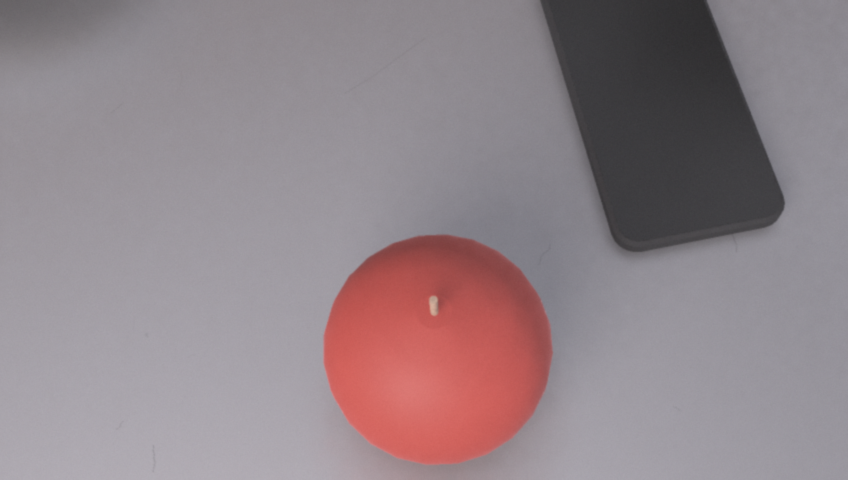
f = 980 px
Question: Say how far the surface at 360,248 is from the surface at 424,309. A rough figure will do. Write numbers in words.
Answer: Ninety-four millimetres.

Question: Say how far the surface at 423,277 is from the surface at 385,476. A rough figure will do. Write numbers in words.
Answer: Eighty-seven millimetres.

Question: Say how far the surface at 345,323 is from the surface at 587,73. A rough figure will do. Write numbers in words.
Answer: One hundred sixty-seven millimetres.

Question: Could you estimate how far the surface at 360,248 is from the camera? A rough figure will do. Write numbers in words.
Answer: Three hundred ninety-three millimetres.

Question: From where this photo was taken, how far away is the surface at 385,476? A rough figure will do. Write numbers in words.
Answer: Three hundred fifty-five millimetres.

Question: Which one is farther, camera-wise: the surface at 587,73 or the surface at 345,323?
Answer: The surface at 587,73.

